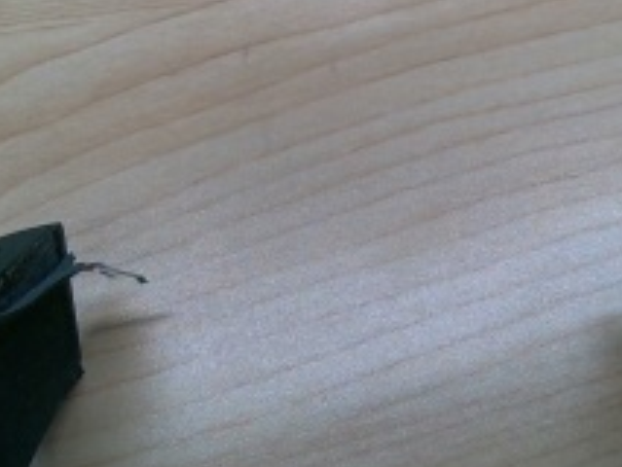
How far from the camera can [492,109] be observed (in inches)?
4.87

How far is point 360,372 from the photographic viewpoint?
0.102 meters

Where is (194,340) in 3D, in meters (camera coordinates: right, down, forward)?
(-0.019, 0.018, 0.104)

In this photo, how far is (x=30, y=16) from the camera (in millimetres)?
137

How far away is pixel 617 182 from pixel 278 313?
2.63 inches

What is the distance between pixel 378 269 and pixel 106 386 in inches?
1.92

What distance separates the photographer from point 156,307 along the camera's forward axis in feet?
0.350

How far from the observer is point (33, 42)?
5.25 inches

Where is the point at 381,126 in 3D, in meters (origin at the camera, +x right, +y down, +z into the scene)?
(0.013, -0.020, 0.122)

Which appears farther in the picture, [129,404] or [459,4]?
[459,4]

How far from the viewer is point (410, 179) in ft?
0.384

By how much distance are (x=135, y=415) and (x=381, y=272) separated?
4.6 cm

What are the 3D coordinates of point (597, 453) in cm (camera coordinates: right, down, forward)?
(4.4, 3.4, 9.7)

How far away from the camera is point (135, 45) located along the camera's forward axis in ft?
0.434

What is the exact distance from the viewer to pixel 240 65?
5.08 inches

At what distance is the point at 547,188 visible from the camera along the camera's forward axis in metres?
0.116

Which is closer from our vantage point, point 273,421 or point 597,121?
point 273,421

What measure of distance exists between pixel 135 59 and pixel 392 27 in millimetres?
54

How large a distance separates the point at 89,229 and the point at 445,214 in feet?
0.209

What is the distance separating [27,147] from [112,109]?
0.69 inches

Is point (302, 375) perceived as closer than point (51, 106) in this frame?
Yes
